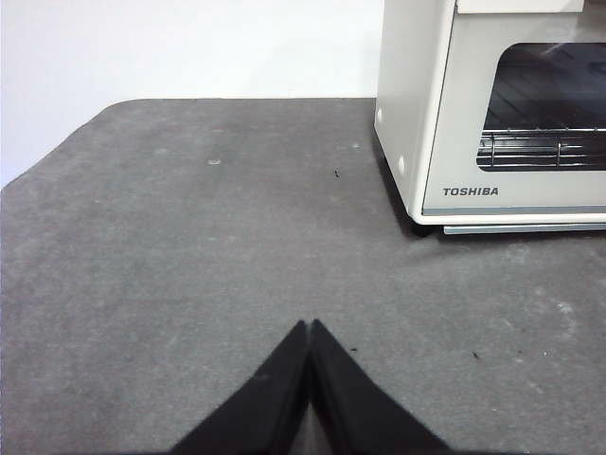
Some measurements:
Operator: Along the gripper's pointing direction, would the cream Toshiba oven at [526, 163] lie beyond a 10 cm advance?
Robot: yes
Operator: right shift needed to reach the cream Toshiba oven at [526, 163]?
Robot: yes
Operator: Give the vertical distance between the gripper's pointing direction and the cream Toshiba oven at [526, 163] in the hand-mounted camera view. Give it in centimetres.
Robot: For the arm to point straight at the cream Toshiba oven at [526, 163], its up/down shift in the gripper's own frame is 0.4 cm up.
